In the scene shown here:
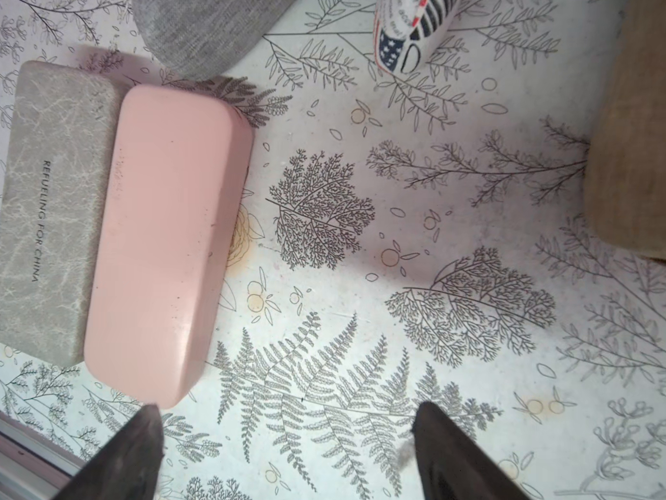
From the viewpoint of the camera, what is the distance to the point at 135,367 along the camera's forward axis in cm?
18.2

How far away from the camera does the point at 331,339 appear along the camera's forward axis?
18.9 cm

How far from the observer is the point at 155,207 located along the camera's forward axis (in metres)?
0.17

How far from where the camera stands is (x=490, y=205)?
0.18 m

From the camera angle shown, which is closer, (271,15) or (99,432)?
(271,15)

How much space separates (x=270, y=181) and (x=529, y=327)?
157 mm

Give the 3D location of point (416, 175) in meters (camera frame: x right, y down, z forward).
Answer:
(0.043, -0.038, 0.184)

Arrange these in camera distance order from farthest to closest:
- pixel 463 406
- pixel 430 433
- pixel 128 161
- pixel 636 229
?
pixel 463 406, pixel 128 161, pixel 636 229, pixel 430 433

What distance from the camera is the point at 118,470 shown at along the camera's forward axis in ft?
0.22

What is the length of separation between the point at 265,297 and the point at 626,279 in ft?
0.60

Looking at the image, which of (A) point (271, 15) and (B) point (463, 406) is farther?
(B) point (463, 406)

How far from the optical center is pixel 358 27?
17.8 centimetres

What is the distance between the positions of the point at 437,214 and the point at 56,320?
0.24m

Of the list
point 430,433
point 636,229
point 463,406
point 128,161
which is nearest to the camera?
point 430,433

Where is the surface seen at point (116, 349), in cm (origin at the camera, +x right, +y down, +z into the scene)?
(-13.4, 5.7, 18.4)

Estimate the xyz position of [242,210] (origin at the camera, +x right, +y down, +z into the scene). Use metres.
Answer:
(-0.054, -0.022, 0.186)

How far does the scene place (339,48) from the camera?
0.18m

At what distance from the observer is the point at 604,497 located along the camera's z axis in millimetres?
191

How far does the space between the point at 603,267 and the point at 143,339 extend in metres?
0.25

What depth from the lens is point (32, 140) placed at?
180 mm

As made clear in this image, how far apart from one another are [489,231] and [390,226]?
51mm

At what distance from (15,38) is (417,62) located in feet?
0.82
